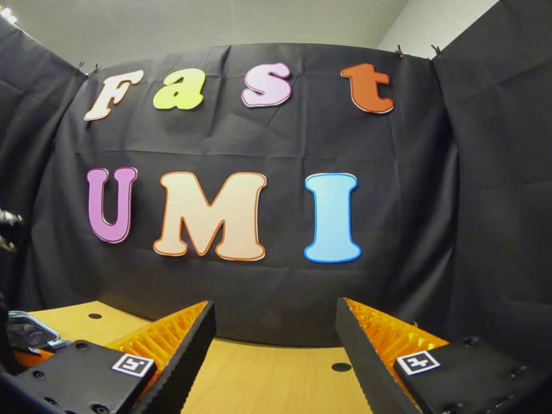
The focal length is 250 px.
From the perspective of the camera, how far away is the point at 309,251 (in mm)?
748

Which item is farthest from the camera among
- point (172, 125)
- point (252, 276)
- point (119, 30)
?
point (119, 30)

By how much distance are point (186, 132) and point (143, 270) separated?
58.8 centimetres

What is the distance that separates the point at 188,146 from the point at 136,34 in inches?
94.44

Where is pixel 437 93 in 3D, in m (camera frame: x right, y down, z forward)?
(0.715, -0.555, 0.816)

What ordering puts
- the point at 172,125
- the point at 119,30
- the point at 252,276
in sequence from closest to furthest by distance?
1. the point at 252,276
2. the point at 172,125
3. the point at 119,30

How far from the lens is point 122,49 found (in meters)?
1.947

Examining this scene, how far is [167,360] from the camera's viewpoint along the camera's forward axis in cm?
8.1

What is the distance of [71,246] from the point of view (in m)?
0.744

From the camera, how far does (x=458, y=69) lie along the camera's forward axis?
66.4 cm

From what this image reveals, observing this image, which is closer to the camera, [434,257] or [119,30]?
[434,257]

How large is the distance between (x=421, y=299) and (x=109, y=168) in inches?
51.66

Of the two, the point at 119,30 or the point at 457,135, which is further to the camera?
the point at 119,30

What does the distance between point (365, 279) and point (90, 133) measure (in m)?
1.294

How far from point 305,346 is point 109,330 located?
2.142 ft

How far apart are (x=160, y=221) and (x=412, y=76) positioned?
1223 mm

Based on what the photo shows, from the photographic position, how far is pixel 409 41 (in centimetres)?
134.5

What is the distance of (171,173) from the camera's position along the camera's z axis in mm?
792

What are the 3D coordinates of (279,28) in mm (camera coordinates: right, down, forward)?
(30, -2013, 1882)

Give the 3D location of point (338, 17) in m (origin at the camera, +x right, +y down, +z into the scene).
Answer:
(0.599, -2.008, 1.624)

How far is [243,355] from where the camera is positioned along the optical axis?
62.9 cm

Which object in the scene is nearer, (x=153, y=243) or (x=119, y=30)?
(x=153, y=243)

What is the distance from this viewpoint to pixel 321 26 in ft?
5.905
